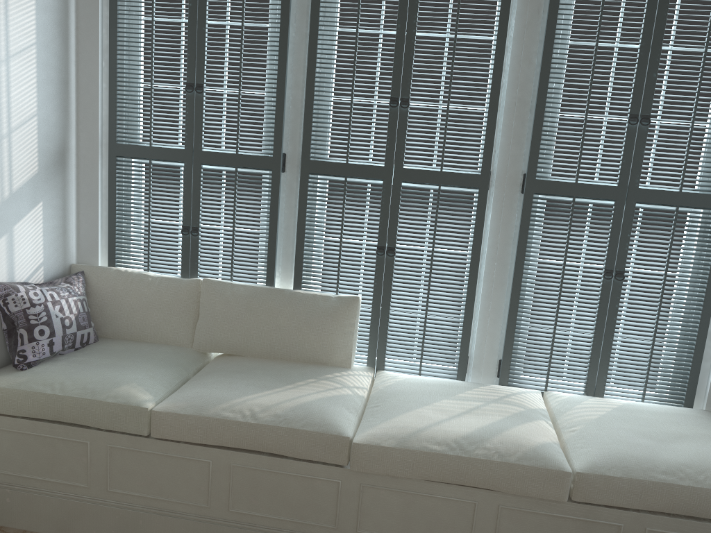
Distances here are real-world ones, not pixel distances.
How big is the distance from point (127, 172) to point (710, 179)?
2.71m

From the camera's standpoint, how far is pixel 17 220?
2652mm

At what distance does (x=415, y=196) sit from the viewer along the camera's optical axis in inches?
111

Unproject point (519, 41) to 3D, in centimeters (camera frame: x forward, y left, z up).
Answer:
(268, -71, 98)

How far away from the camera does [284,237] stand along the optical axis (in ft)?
9.80

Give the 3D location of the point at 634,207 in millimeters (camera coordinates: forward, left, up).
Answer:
(2669, -1208, 254)

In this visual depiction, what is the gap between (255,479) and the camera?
234 cm

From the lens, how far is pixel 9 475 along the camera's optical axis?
250cm

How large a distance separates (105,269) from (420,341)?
159 cm

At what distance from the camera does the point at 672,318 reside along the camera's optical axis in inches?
108

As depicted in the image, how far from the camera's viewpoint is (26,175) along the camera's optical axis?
2679mm

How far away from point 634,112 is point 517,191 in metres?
0.57

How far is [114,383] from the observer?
2.47 meters

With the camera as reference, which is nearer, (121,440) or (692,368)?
(121,440)

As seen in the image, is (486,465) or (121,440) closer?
(486,465)

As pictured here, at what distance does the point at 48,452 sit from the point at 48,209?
3.62ft

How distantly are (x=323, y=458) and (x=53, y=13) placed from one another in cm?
226

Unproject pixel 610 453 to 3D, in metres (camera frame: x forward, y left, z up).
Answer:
(2.24, -0.93, -0.68)

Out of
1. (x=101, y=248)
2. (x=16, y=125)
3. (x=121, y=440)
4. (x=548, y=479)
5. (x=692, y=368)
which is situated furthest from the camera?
(x=101, y=248)

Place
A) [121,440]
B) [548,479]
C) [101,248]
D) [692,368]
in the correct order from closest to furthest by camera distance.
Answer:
[548,479] < [121,440] < [692,368] < [101,248]

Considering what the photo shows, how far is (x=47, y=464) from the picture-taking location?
2469 mm

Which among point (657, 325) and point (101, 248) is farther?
point (101, 248)

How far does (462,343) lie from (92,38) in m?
2.27
